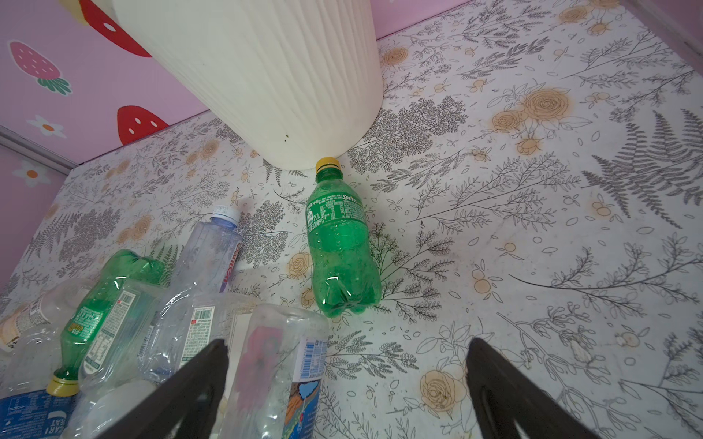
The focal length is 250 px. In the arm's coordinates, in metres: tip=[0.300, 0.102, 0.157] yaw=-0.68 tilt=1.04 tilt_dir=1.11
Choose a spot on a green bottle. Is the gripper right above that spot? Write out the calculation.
Green bottle: at (345, 270)
Spot straight below the gripper: (402, 362)
Gap right in the picture ≈ -0.030 m
Gap up in the picture ≈ 0.062 m
Picture right, in the arm's axes = (cos(yaw), sin(yaw)) = (cos(-0.68), sin(-0.68)) = (0.778, -0.629)
Picture up, in the arm's axes = (-sin(yaw), cos(yaw)) = (0.629, 0.778)
Move = gap right · picture right + gap up · picture up = -0.030 · (0.778, -0.629) + 0.062 · (0.629, 0.778) = (0.016, 0.067) m
Target = tip + move = (0.300, 0.102) + (0.016, 0.067) = (0.316, 0.169) m
Distance to move = √(0.016² + 0.067²) = 0.069 m
Lined up (within 0.02 m)? 0.069 ≥ 0.02, so no
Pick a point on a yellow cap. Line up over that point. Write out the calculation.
Yellow cap: at (62, 387)
Spot straight below the gripper: (402, 362)
Gap right in the picture ≈ -0.385 m
Gap up in the picture ≈ -0.022 m
Picture right, in the arm's axes = (cos(yaw), sin(yaw)) = (cos(-0.68), sin(-0.68)) = (0.778, -0.629)
Picture up, in the arm's axes = (-sin(yaw), cos(yaw)) = (0.629, 0.778)
Move = gap right · picture right + gap up · picture up = -0.385 · (0.778, -0.629) + (-0.022) · (0.629, 0.778) = (-0.313, 0.225) m
Target = tip + move = (0.300, 0.102) + (-0.313, 0.225) = (-0.013, 0.327) m
Distance to move = √((-0.313)² + 0.225²) = 0.385 m
Lined up to begin with (within 0.02 m)? 0.385 ≥ 0.02, so no
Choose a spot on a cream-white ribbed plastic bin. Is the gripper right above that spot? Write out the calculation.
Cream-white ribbed plastic bin: at (276, 63)
Spot straight below the gripper: (402, 362)
Gap right in the picture ≈ -0.061 m
Gap up in the picture ≈ 0.213 m
Picture right, in the arm's axes = (cos(yaw), sin(yaw)) = (cos(-0.68), sin(-0.68)) = (0.778, -0.629)
Picture up, in the arm's axes = (-sin(yaw), cos(yaw)) = (0.629, 0.778)
Move = gap right · picture right + gap up · picture up = -0.061 · (0.778, -0.629) + 0.213 · (0.629, 0.778) = (0.087, 0.204) m
Target = tip + move = (0.300, 0.102) + (0.087, 0.204) = (0.387, 0.306) m
Distance to move = √(0.087² + 0.204²) = 0.222 m
Lined up (within 0.02 m)? 0.222 ≥ 0.02, so no
